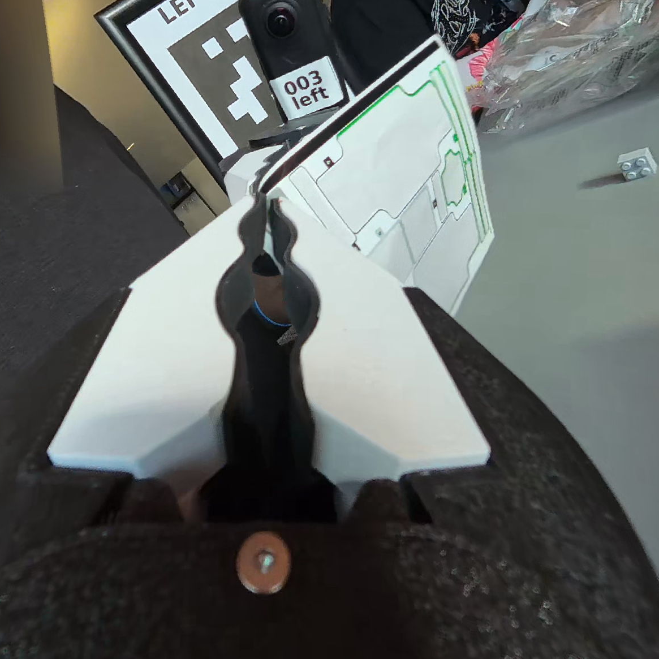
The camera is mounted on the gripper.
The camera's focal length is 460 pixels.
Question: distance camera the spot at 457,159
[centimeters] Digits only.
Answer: 19.1

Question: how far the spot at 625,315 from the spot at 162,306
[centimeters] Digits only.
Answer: 24.8

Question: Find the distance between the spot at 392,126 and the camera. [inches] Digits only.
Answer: 6.4

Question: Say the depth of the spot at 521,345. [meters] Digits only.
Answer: 0.282

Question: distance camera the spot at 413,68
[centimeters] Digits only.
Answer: 17.8

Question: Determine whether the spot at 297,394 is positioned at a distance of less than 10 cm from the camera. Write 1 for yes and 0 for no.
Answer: 1

